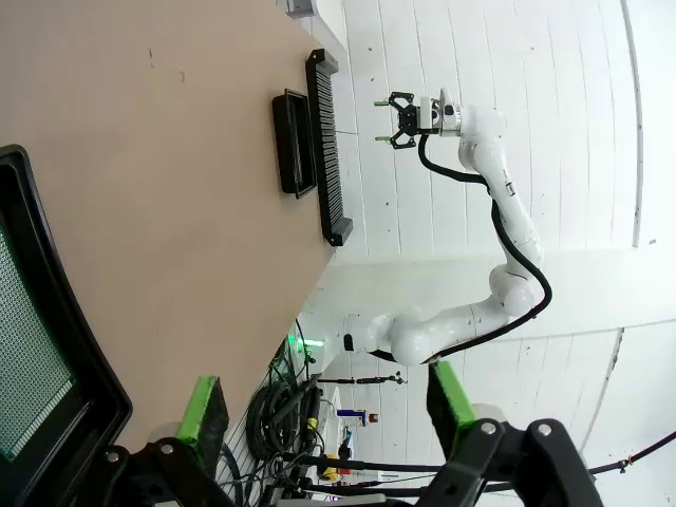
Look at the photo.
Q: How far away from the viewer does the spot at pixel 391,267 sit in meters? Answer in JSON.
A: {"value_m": 2.17}
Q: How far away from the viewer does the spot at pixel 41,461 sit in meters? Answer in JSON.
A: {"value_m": 0.16}
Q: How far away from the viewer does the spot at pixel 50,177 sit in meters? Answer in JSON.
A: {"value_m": 0.19}
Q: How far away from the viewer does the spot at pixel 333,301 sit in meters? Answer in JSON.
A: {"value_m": 2.29}
